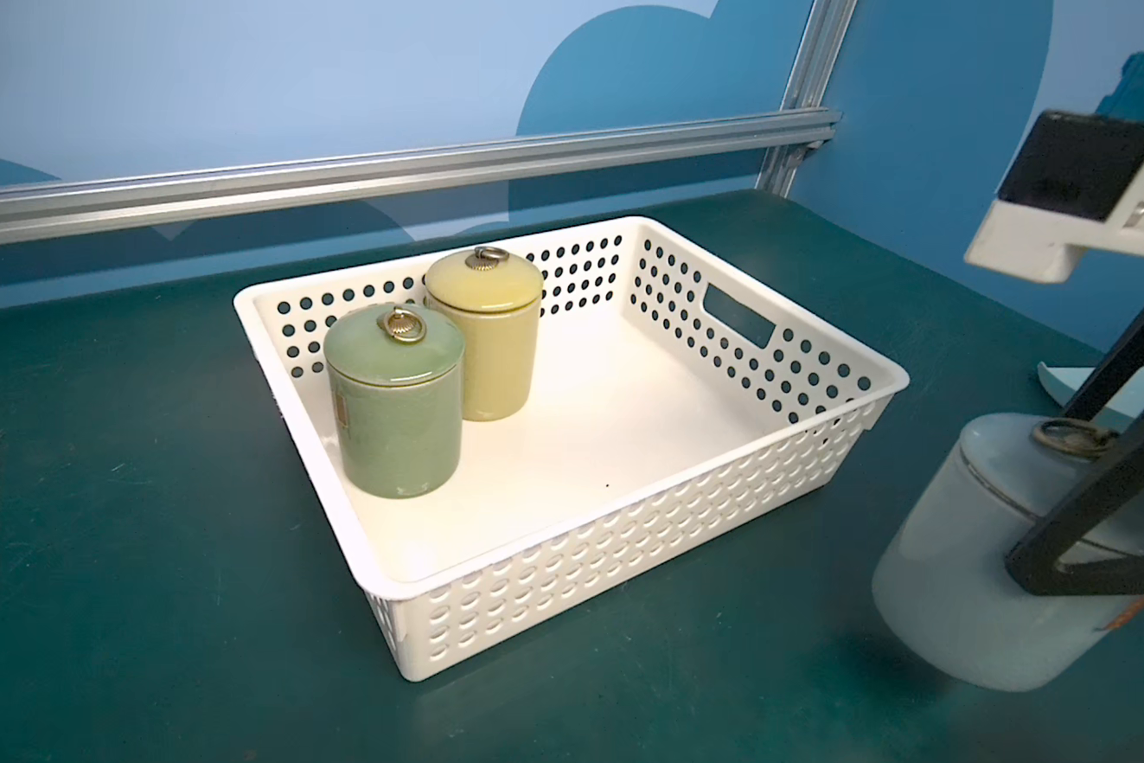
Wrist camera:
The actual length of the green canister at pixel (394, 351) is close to 4.0 in.
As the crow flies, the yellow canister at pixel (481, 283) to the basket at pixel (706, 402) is 7.3 in.
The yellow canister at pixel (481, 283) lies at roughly 14.0 in from the camera.
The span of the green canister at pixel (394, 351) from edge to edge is 2.8 in.
